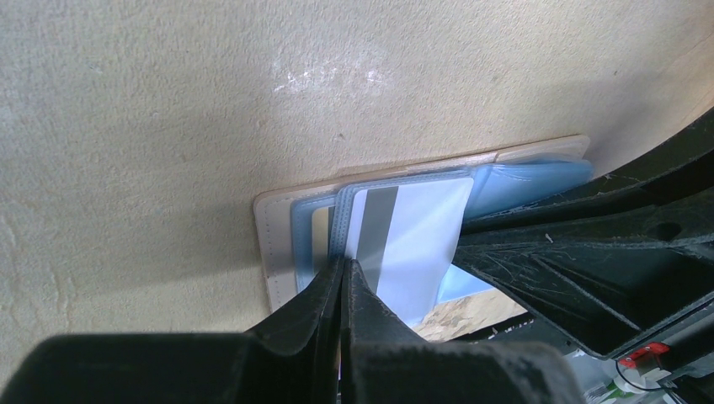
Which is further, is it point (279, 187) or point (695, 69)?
point (695, 69)

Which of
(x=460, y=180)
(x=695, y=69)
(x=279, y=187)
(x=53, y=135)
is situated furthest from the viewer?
(x=695, y=69)

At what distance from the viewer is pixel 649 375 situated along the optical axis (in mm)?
145

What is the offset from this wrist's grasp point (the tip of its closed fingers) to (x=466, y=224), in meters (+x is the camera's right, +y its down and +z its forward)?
(0.057, -0.015, 0.021)

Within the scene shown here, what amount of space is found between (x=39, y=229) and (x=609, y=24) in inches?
7.98

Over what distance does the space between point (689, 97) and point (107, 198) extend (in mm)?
272

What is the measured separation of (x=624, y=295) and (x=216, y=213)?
16.3 centimetres

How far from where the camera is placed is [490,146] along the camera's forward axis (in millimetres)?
153

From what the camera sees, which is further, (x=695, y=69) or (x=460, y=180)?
(x=695, y=69)

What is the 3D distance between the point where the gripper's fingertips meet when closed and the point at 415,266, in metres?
0.04

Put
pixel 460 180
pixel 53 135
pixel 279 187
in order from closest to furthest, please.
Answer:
pixel 53 135 < pixel 279 187 < pixel 460 180

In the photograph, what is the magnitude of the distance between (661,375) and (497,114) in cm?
12.3

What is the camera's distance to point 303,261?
0.483ft

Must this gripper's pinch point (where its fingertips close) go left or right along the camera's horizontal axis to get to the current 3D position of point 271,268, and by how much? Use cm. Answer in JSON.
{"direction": "left", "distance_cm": 2.8}

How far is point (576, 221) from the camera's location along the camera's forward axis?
145 mm

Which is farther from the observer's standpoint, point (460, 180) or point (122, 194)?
point (460, 180)

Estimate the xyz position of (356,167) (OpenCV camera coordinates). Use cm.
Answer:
(-0.2, -1.4, 13.1)

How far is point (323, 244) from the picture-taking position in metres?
0.14

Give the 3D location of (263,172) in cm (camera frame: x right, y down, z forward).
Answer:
(-3.2, -1.1, 11.6)

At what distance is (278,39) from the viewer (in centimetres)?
9.4

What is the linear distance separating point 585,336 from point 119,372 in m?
0.18

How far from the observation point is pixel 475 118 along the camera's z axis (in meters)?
0.14

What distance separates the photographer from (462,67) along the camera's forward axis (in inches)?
4.82

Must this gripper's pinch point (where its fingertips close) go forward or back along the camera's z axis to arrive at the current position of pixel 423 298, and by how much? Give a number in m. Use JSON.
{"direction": "forward", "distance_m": 0.038}

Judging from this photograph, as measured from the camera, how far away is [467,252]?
164 millimetres

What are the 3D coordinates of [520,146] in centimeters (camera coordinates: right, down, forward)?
(7.1, -2.6, 16.1)

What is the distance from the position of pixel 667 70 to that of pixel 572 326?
0.13 m
